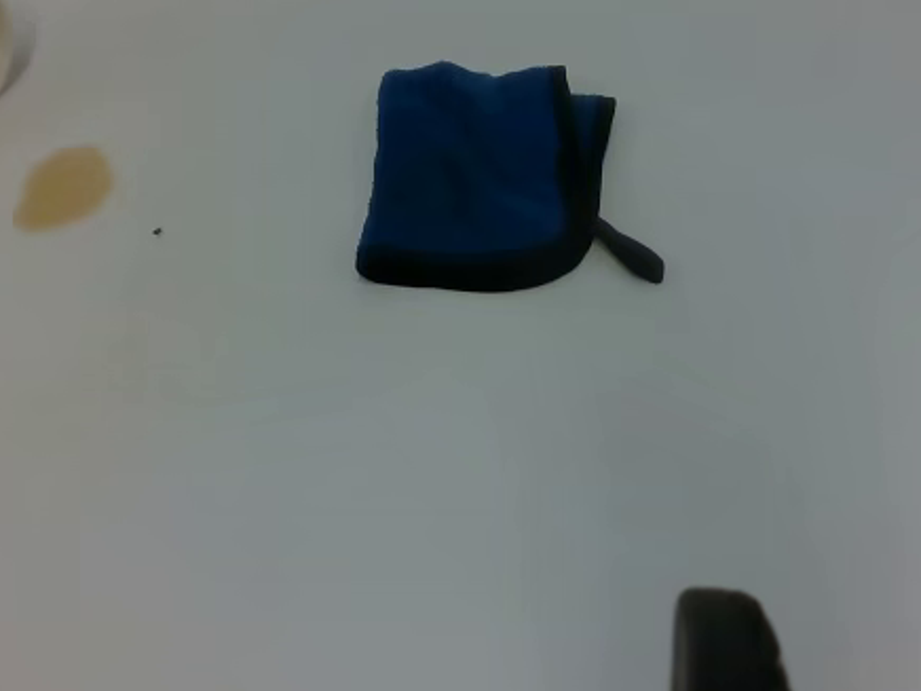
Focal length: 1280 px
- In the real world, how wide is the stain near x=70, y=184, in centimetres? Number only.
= 4.9
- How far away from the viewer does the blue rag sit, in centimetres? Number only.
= 59.1
